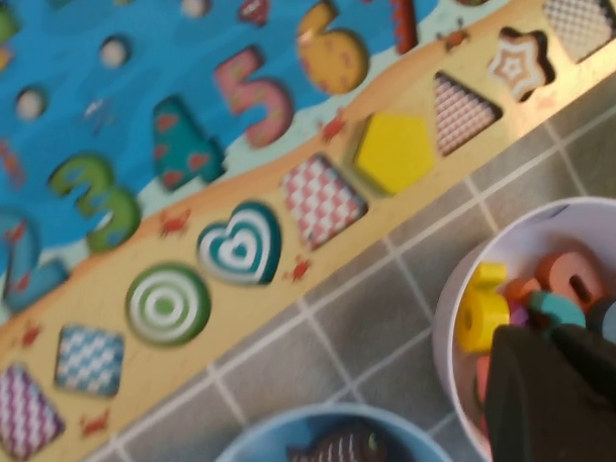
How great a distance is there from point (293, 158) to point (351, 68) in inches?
1.92

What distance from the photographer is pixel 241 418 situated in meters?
0.269

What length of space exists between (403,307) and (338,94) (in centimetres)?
10.1

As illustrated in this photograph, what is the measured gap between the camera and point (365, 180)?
275 millimetres

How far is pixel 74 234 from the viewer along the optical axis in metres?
0.257

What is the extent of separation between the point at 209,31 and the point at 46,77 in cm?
7.0

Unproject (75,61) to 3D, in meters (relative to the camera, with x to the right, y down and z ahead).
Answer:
(-0.097, -0.071, 0.260)

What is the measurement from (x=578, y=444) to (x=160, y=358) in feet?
0.703

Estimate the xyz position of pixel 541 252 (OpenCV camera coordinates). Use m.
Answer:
(0.110, 0.010, 0.289)

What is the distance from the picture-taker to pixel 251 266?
267mm

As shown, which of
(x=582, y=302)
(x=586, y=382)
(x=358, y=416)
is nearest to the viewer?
(x=586, y=382)

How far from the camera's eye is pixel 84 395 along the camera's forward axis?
0.840 feet

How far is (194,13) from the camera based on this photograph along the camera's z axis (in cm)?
26.8

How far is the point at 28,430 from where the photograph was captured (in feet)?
0.830

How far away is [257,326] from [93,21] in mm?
146

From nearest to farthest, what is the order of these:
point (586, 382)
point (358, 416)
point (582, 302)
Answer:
point (586, 382) → point (358, 416) → point (582, 302)

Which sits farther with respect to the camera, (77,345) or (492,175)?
(492,175)

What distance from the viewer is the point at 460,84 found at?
285 mm

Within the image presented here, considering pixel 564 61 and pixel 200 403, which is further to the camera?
pixel 564 61

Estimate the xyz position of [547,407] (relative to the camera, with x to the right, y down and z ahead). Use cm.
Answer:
(3.1, 2.3, 8.0)

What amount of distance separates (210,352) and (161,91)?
0.113 m

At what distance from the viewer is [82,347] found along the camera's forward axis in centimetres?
25.7

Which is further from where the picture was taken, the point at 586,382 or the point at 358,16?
the point at 358,16
